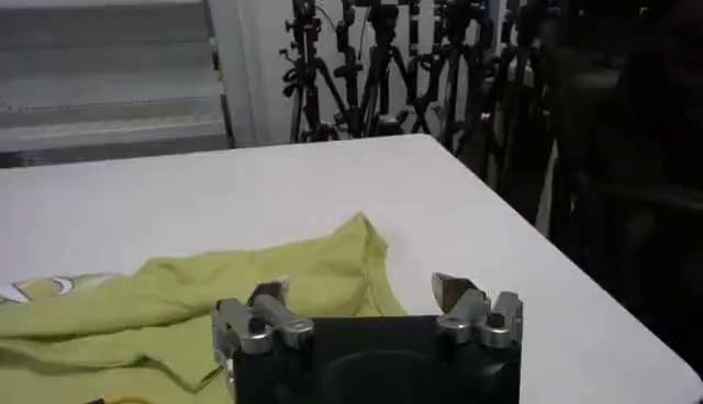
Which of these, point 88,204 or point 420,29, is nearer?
point 88,204

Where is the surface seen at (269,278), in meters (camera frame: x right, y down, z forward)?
(-0.086, 0.069, 0.363)

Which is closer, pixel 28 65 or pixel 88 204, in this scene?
pixel 88 204

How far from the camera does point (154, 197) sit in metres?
0.54

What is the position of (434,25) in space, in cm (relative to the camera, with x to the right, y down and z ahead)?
(31.1, -72.5, 143.3)

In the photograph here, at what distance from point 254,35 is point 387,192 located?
1302 millimetres

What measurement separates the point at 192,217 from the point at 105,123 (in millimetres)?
933

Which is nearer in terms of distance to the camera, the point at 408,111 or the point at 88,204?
the point at 88,204

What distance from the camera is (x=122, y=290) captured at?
34.8 cm

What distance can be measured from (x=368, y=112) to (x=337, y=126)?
4.79 inches

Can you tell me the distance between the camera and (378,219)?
0.46 m

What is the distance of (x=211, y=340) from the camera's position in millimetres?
294

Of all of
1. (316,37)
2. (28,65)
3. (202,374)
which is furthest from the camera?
(28,65)

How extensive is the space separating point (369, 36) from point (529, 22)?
579 mm

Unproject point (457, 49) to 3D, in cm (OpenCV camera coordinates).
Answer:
(35.5, -55.5, 126.5)

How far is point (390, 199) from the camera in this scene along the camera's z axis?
0.51m

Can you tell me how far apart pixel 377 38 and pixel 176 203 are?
98.5 centimetres

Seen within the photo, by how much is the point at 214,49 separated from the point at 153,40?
585 mm

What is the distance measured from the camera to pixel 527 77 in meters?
1.29

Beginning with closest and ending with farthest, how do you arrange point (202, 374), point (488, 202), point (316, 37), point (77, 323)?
point (202, 374) → point (77, 323) → point (488, 202) → point (316, 37)

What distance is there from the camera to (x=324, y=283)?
13.71 inches

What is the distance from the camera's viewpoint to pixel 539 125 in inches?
51.23

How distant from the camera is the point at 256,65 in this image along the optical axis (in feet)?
5.10
